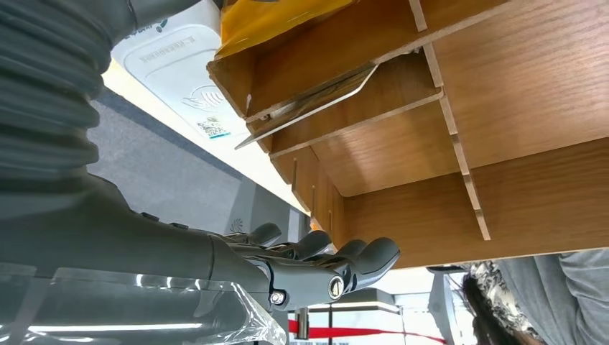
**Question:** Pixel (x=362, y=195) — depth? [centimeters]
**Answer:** Roughly 26.9 cm.

